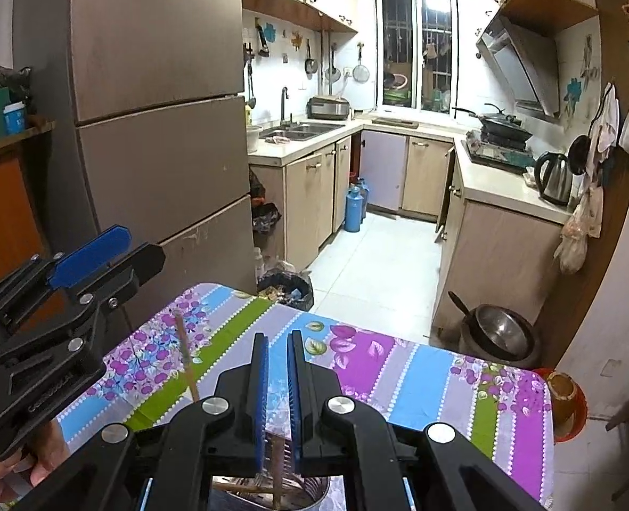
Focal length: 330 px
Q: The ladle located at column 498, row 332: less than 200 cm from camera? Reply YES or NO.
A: YES
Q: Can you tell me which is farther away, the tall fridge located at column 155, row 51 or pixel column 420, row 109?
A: pixel column 420, row 109
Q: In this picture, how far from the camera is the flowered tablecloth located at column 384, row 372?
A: 51.0 cm
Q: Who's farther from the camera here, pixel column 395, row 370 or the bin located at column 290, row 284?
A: the bin located at column 290, row 284
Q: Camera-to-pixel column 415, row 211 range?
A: 279.5 cm
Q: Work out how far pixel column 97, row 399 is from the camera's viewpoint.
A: 40.7 cm
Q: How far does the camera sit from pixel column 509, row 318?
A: 125.5 cm
